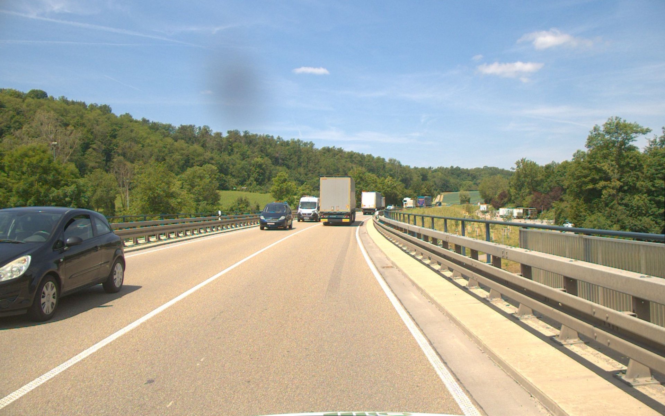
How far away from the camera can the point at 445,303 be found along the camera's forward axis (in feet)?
27.5

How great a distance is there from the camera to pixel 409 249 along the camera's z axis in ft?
59.3

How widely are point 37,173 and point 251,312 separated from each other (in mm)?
50477

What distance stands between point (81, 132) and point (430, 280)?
75042 millimetres

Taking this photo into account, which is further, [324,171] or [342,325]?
[324,171]

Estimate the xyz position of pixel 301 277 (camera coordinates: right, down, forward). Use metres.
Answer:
(-0.79, 1.49, 12.07)

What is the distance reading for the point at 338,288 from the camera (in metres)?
10.3

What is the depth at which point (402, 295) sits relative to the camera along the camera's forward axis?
9.68 meters

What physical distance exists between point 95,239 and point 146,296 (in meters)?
1.21

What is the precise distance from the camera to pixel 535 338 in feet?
19.3

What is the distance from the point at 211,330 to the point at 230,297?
247cm

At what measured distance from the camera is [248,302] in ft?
29.0

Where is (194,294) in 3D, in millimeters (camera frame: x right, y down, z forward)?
(-2444, 1463, 9551)

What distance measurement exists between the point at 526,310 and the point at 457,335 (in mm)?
1143

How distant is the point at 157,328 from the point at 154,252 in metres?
11.5

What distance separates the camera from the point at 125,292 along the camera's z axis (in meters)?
9.82

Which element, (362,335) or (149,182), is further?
(149,182)

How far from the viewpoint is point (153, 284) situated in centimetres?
1070

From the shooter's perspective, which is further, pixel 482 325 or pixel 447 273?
pixel 447 273

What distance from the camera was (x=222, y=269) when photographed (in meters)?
13.3

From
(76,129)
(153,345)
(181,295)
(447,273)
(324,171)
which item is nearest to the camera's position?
(153,345)

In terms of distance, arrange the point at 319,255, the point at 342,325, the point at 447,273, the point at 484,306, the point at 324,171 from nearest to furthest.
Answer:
1. the point at 342,325
2. the point at 484,306
3. the point at 447,273
4. the point at 319,255
5. the point at 324,171

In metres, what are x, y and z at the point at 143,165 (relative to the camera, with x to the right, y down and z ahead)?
(-26.47, -5.03, 76.02)
